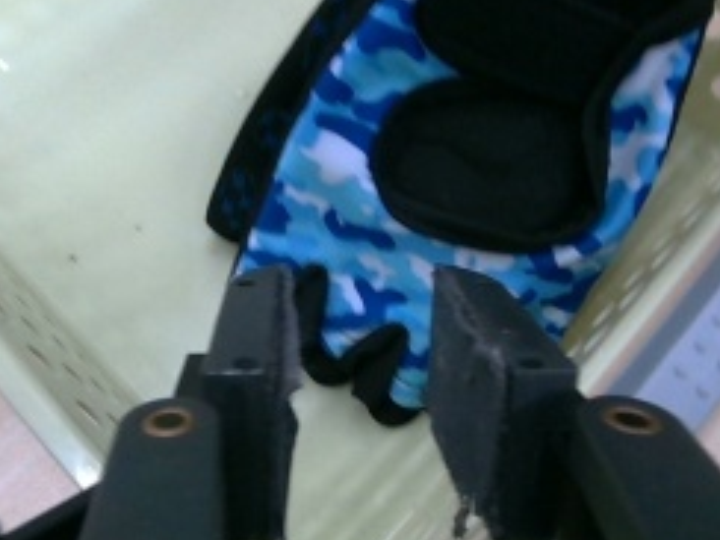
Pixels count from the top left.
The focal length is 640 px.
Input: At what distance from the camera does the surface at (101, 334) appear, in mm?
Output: About 189 mm.
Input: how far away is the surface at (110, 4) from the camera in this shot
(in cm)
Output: About 24 cm.
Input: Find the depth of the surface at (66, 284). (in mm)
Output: About 195 mm.
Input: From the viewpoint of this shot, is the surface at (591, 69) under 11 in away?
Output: Yes.
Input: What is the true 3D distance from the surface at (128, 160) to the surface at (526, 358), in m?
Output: About 0.18 m.
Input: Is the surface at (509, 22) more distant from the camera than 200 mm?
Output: No.
